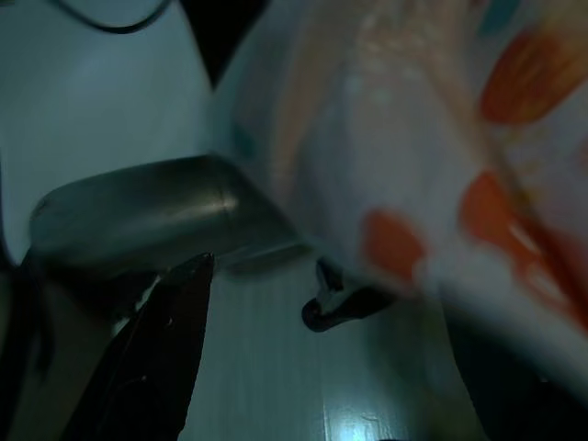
Query: I need to know: is the point at (515, 393) nearer the camera than the point at (188, 176) is? Format: JSON
Result: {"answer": true}
Query: Please report the distance between the lens and the point at (199, 341). Measure in mm. Format: JSON
Result: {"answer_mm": 94}
Query: In this photo, does the point at (175, 273) lie less than 200 mm from the point the shot was taken from? Format: JSON
Result: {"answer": true}
Query: What is the distance between the point at (477, 406) and the point at (515, 393), measured point to point in mm? Format: JSON
Result: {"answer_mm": 9}
Query: Give me the direct distance from the point at (188, 176) to the point at (145, 308). Measure in mm. Format: JSON
Result: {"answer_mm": 159}
Query: distance the point at (192, 270) and the point at (175, 273)
Measure in mm. Format: JSON
Result: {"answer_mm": 4}
